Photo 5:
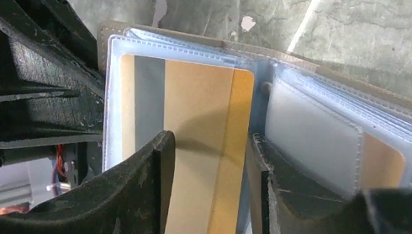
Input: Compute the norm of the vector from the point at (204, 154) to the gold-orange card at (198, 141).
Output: It comes to 0.006 m.
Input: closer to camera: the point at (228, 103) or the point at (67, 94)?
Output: The point at (228, 103) is nearer the lens.
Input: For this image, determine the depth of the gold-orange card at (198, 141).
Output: Maybe 0.149 m.
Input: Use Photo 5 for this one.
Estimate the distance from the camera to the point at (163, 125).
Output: I'd say 0.151 m.
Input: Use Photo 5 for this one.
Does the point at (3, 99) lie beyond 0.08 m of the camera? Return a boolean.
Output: true
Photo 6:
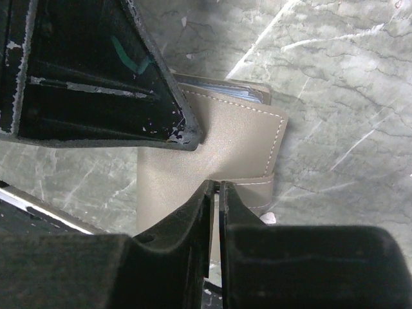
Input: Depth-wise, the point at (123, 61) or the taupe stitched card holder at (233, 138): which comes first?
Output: I'd say the point at (123, 61).
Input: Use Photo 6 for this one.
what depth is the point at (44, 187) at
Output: Depth: 0.224 m.
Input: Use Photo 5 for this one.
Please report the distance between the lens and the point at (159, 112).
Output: 0.149 m or so.
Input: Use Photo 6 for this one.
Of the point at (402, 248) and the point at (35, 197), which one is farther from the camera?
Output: My answer is the point at (35, 197).
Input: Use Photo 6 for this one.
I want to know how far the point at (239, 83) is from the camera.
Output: Depth: 0.151 m.
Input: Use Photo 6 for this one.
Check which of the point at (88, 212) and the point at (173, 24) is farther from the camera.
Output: The more distant is the point at (88, 212).
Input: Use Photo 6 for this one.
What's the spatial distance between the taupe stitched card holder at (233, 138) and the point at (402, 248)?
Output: That's roughly 0.121 m.
